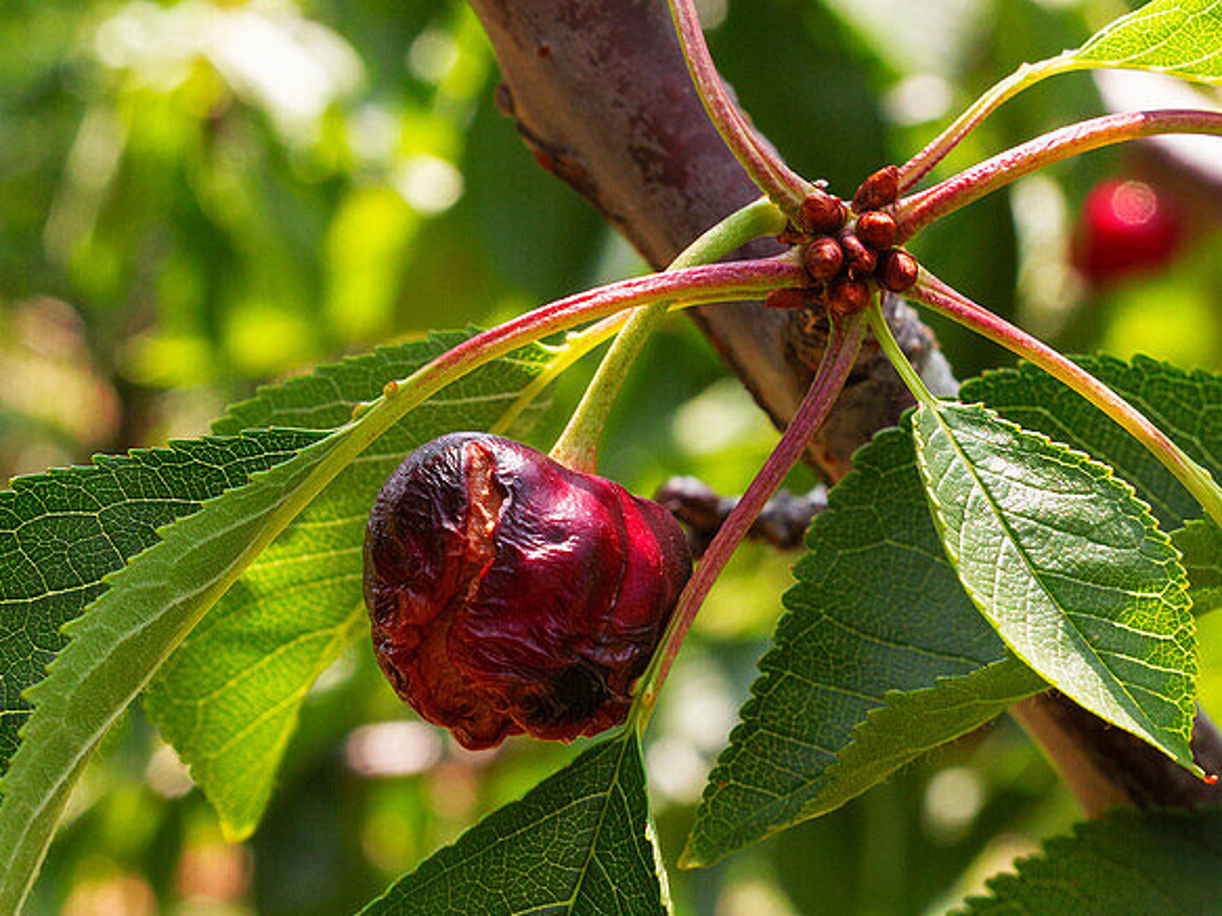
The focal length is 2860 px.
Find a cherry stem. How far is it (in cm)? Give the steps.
Pixel: (598, 307)
Opposite edges: (363, 407), (791, 256)
Apparent span = sqrt((791 - 363)^2 + (407 - 256)^2) = 454 px
True span: about 2.9 cm
Distance from the camera = focal length * true span / apparent span = 2860 * 2.9 / 454 = 18.3 cm
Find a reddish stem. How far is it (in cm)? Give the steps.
Pixel: (757, 493)
Opposite edges: (636, 701), (858, 319)
Apparent span = sqrt((858 - 636)^2 + (701 - 319)^2) = 442 px
True span: about 2.8 cm
Distance from the camera = focal length * true span / apparent span = 2860 * 2.8 / 442 = 18.1 cm
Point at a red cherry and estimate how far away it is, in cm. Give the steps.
Pixel: (516, 590)
Opposite edges: (369, 518), (650, 652)
Apparent span = sqrt((650 - 369)^2 + (652 - 518)^2) = 311 px
True span: about 2.0 cm
Distance from the camera = focal length * true span / apparent span = 2860 * 2.0 / 311 = 18.4 cm
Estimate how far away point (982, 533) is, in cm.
17.0
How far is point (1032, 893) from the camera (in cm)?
21.1
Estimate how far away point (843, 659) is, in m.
0.18
